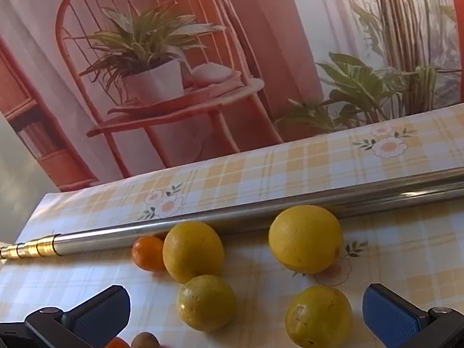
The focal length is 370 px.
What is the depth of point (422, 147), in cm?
35.3
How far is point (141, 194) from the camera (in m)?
0.48
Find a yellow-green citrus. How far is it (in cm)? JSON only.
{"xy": [318, 317], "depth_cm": 22.2}
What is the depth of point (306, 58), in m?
0.64
